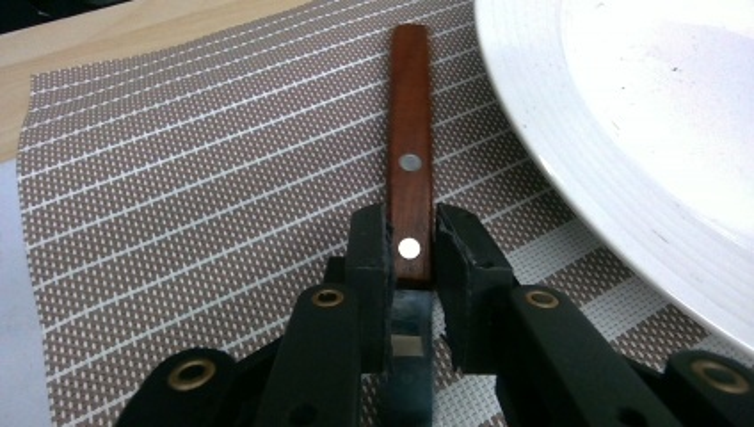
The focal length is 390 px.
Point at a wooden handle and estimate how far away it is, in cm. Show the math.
Position in the image: (409, 134)
Edges: (388, 157), (431, 157)
Apparent size = 431 - 388 = 43 px
Real size ~ 1.2 cm
Depth = focal length * real size / apparent size = 390 * 1.2 / 43 = 10.9 cm
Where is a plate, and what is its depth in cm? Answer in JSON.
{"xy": [621, 75], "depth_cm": 13.5}
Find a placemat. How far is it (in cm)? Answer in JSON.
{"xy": [203, 153], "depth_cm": 12.5}
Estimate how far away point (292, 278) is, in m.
0.109
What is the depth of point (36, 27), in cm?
17.7
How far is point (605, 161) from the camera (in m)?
0.093
